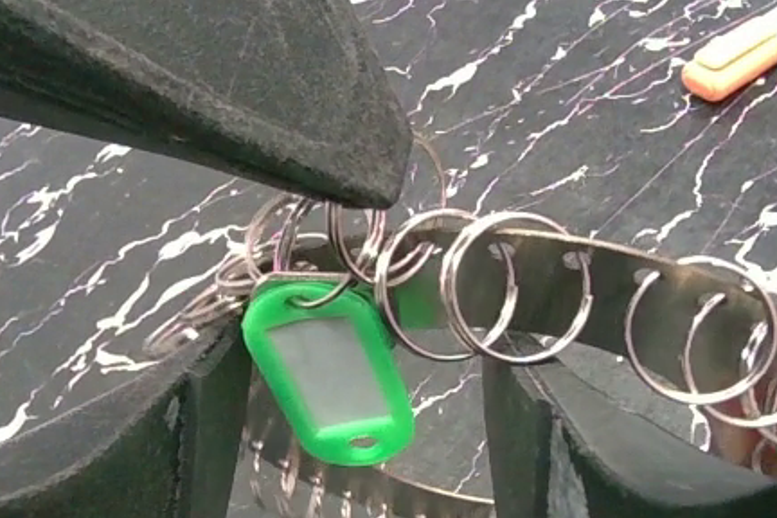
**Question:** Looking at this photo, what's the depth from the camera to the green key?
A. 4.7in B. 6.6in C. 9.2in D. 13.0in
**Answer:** A. 4.7in

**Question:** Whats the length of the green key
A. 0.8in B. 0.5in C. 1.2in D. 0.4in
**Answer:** C. 1.2in

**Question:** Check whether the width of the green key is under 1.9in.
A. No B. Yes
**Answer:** B. Yes

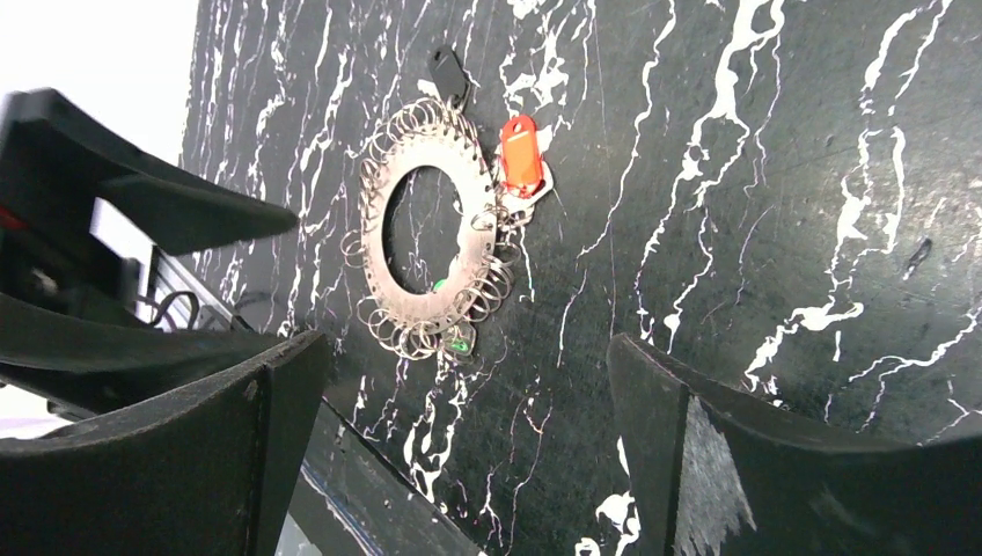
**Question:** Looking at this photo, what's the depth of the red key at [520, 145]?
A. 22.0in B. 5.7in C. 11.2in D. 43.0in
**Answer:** C. 11.2in

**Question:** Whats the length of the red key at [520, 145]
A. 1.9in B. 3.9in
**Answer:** A. 1.9in

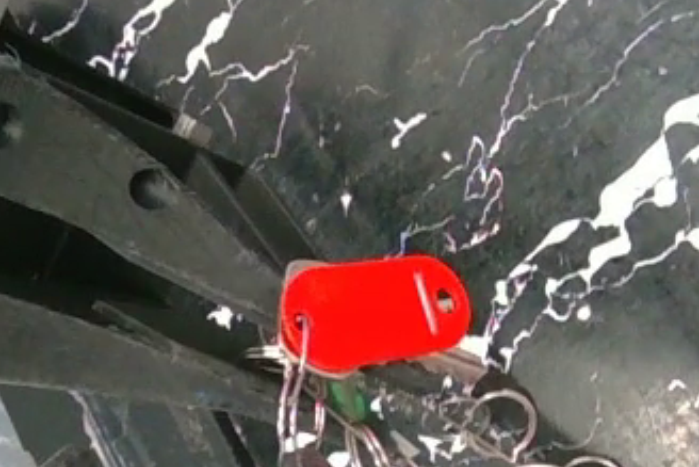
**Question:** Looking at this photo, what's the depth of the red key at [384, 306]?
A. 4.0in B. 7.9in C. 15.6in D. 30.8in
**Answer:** B. 7.9in

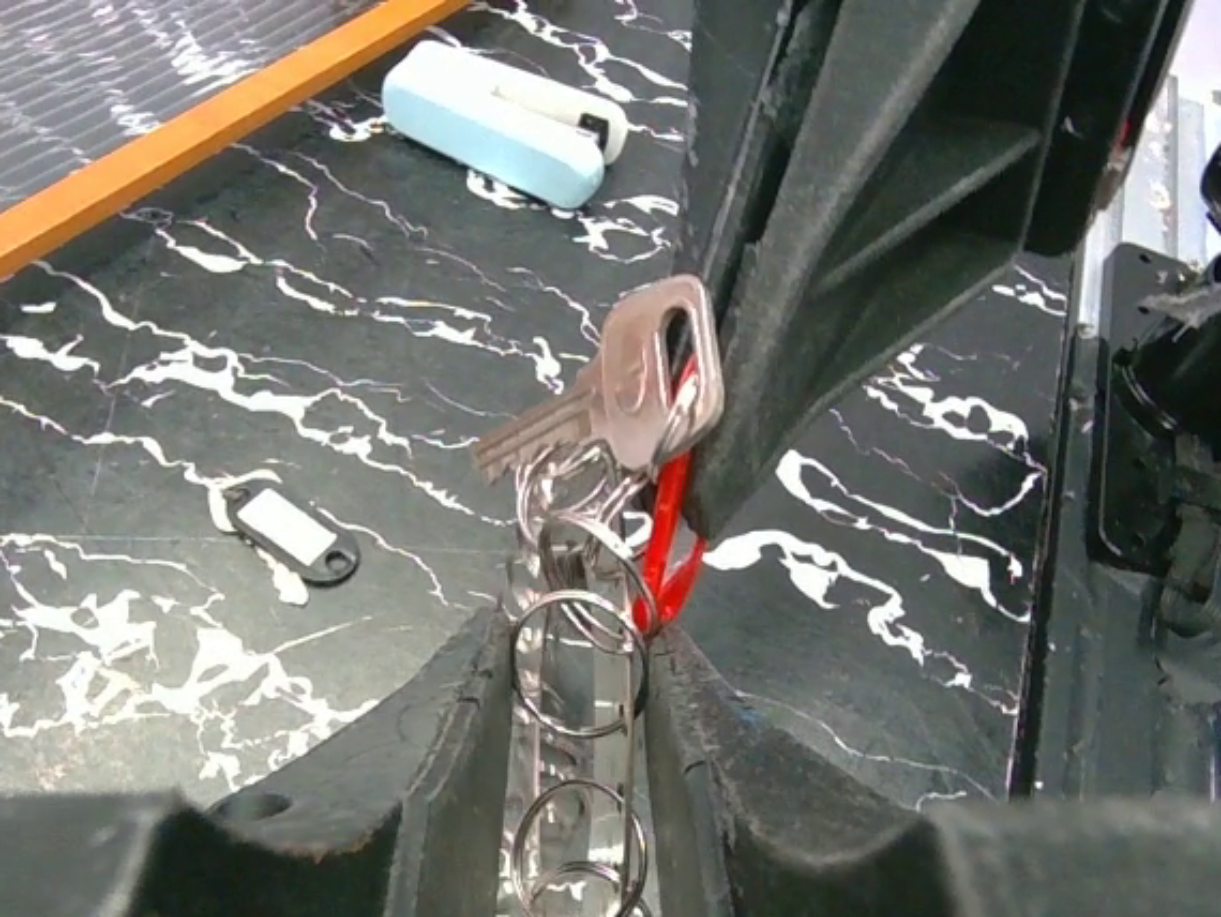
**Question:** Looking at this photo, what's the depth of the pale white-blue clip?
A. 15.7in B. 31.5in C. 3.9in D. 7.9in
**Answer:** A. 15.7in

